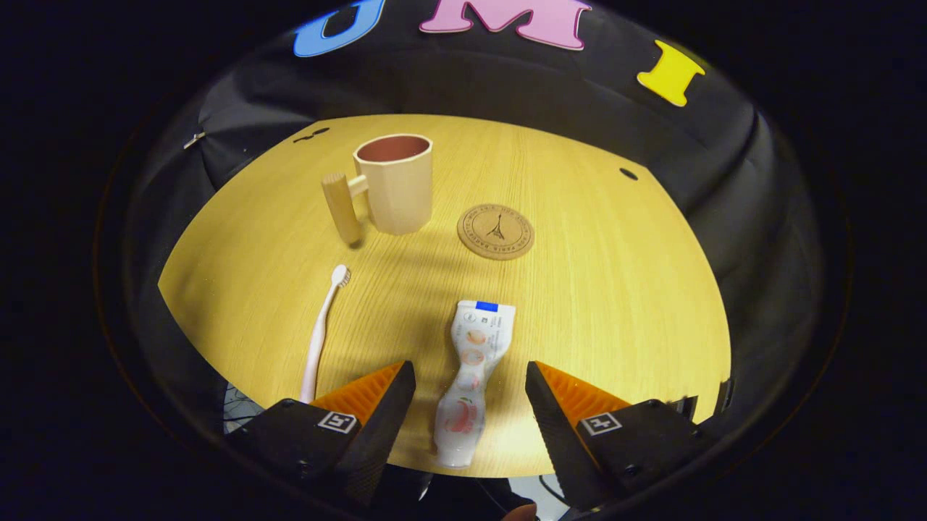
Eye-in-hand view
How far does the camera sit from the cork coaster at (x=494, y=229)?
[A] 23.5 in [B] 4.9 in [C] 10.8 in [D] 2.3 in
C
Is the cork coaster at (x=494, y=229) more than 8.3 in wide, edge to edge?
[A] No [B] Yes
A
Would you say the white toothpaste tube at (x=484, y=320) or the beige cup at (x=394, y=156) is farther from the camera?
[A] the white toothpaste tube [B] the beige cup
B
